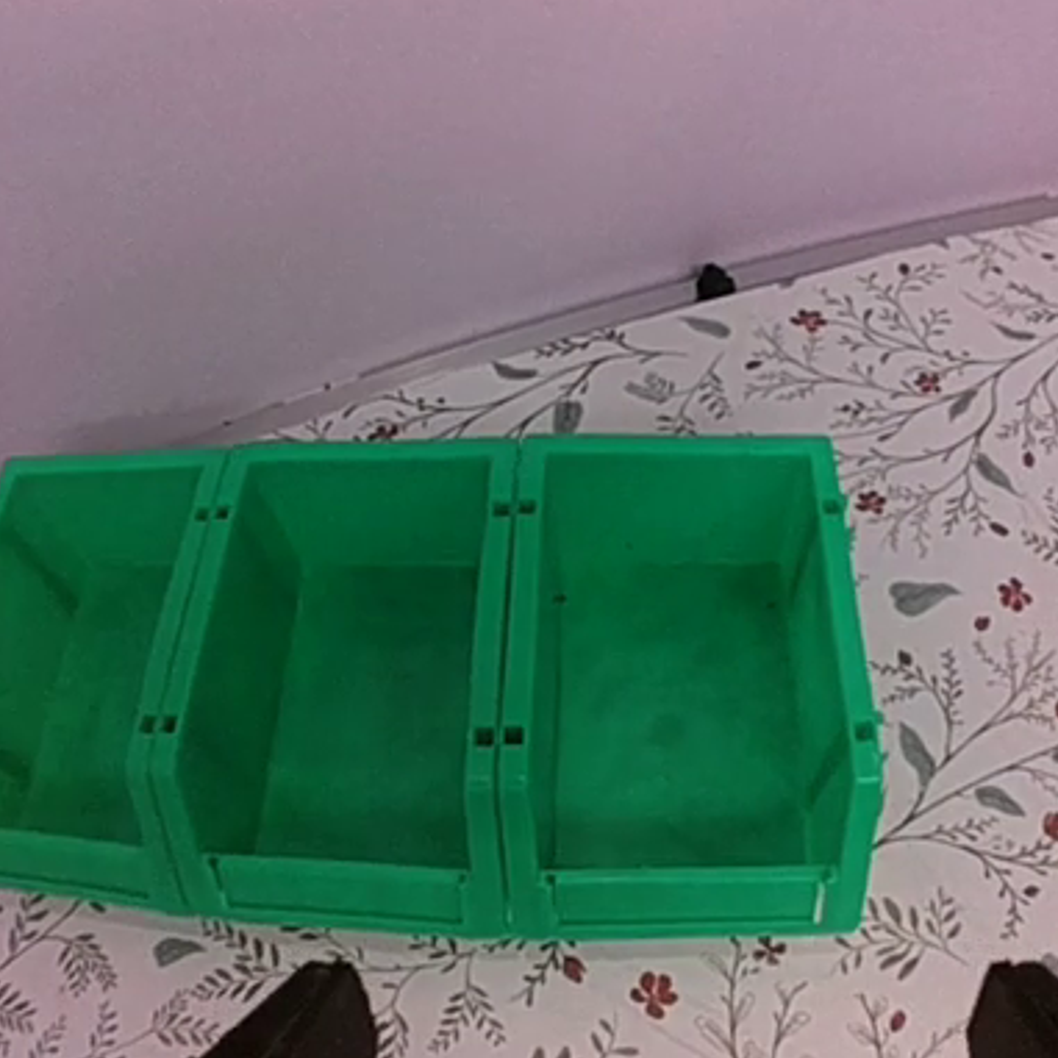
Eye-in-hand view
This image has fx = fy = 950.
the green bin seen at <687, 728> - width - 11.8 centimetres
approx. length of the green bin seen at <687, 728> - 18.2 centimetres
the green bin seen at <687, 728> camera depth - 37.6 centimetres
